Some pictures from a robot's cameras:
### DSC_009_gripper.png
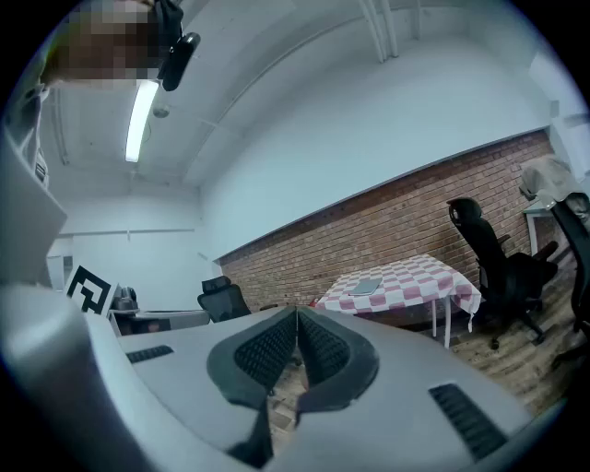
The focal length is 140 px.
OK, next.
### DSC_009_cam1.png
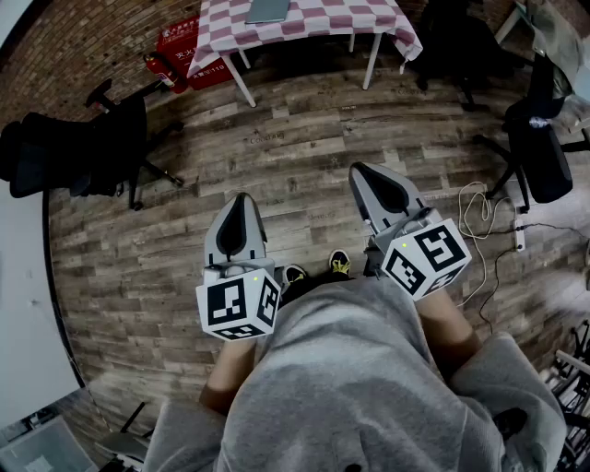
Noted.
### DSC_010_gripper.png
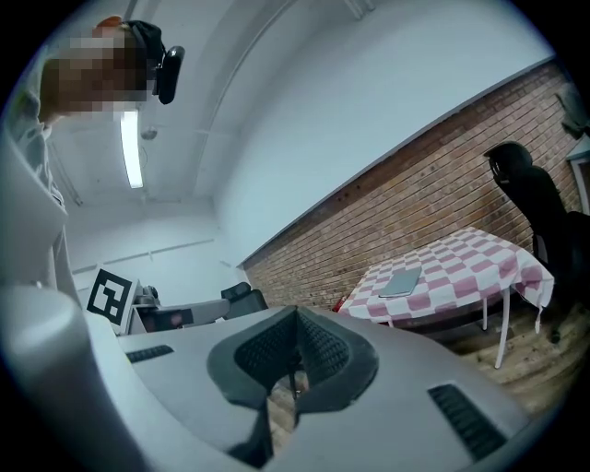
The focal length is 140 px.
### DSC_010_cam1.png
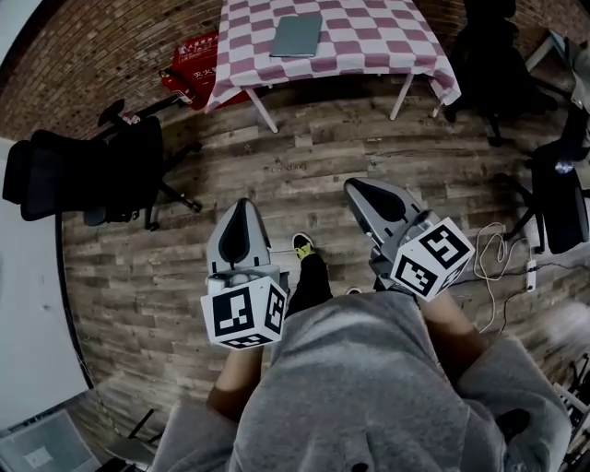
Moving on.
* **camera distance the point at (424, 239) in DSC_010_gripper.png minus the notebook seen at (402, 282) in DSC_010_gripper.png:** 0.8 ft.
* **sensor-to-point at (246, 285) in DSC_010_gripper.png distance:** 5.0 ft.
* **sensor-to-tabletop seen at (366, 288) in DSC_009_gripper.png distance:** 2.5 ft.
